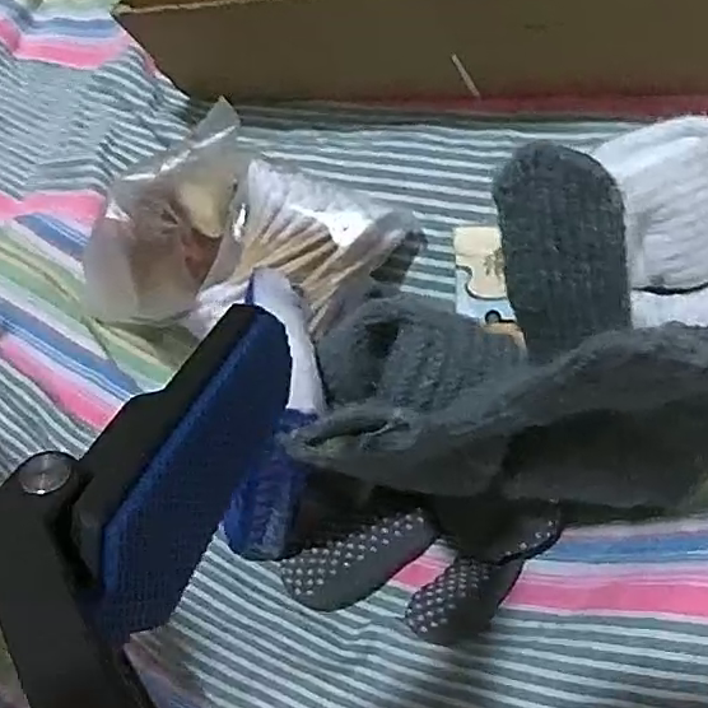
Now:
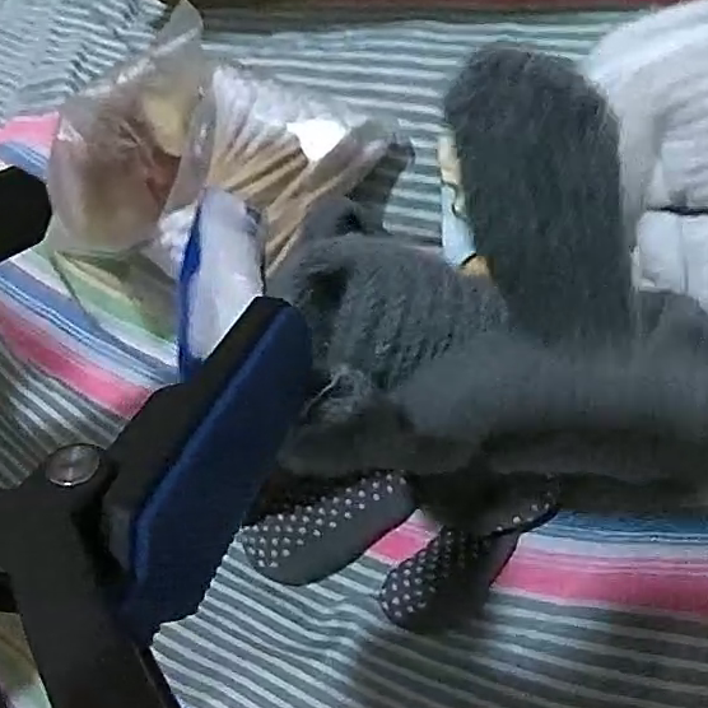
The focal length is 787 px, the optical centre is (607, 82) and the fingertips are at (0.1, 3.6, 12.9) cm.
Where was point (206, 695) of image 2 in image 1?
out of view
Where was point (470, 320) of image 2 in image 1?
[497, 361]
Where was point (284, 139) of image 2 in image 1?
[315, 226]
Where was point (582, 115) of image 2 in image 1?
[596, 189]
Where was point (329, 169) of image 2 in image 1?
[355, 254]
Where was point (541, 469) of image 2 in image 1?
[547, 495]
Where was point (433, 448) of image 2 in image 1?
[461, 468]
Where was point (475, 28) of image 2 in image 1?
[478, 133]
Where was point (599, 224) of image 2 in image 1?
[609, 277]
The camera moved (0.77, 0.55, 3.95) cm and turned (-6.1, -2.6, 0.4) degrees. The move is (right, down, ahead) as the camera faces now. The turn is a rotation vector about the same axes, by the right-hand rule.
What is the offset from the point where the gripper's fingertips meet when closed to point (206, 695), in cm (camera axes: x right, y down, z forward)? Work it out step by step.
Match in image 1: out of view, so can't triangulate
Estimated depth ≈ 13.2 cm
Right of the camera ≈ -10.0 cm
Down from the camera ≈ 15.4 cm
Offset = (right, down, depth) − fingertips = (-10.0, 15.4, 13.2) − (0.1, 3.6, 12.9) = (-10.1, 11.8, 0.3) cm
Would the fingertips close on that exact spot? no
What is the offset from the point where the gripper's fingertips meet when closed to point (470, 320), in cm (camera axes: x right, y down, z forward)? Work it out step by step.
Match in image 1: (497, 361)
Lens distortion: large, but it mostly cancels out here
Corrected for the turn = (497, 361) rotated by (6.1, 2.6, -0.4) degrees = (538, 269)
Disparity in x = 538 − 470 = 68 px
Pixels from centre = 538 − 607 = -69 px
Depth = (focal length × move right − pixels from centre × move ahead) ÷ disparity = (787 × 0.77 − (-69) × 3.95) ÷ 68 = (605.99 − (-272.55)) ÷ 68 = 878.54 ÷ 68 = 12.9 cm
Right of the camera ≈ -2.4 cm
Down from the camera ≈ 4.1 cm
Offset = (right, down, depth) − fingertips = (-2.4, 4.1, 12.9) − (0.1, 3.6, 12.9) = (-2.5, 0.5, 0.0) cm
Would the fingertips close on that exact spot? maybe
